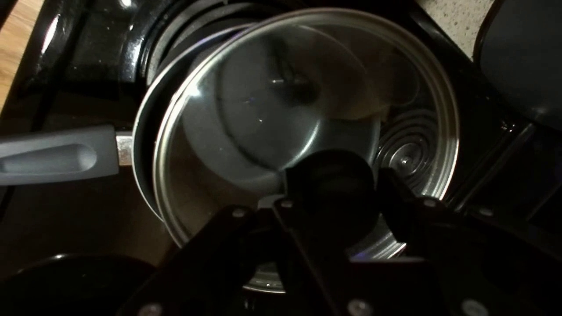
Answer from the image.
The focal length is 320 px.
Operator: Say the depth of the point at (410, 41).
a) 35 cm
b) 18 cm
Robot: b)
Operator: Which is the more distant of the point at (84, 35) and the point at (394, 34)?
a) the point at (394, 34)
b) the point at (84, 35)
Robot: b)
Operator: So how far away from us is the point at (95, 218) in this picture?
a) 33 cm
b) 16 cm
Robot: a)
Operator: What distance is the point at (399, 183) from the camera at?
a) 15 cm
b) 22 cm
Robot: a)
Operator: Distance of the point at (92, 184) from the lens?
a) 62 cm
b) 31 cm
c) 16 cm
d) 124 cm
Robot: b)
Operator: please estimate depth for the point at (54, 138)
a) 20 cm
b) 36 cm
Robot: a)
